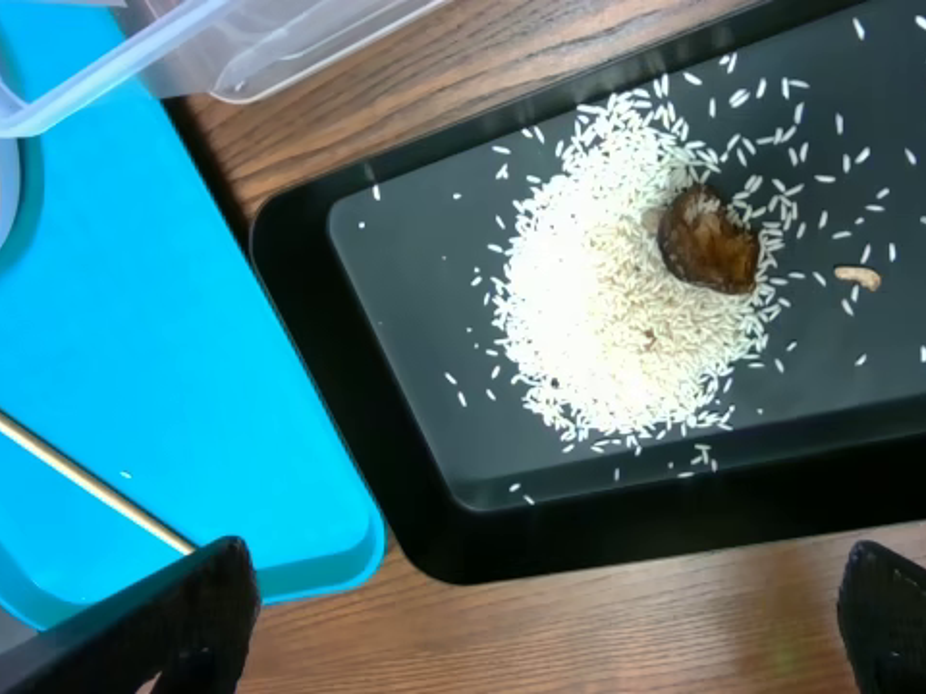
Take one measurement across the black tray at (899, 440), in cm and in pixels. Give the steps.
Actual span ≈ 19.4 cm
Opposite edges: (652, 49), (723, 545)
Span in the image = sqrt((723 - 652)^2 + (545 - 49)^2) = 501 px
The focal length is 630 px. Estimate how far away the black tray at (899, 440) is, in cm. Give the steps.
Depth = focal length * actual span / span in the image = 630 * 19.4 / 501 = 24.4 cm
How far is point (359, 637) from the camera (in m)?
0.377
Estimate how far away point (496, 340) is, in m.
0.276
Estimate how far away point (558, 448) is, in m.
0.293
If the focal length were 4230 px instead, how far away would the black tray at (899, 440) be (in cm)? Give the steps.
Depth = focal length * actual span / span in the image = 4230 * 19.4 / 501 = 163.8 cm
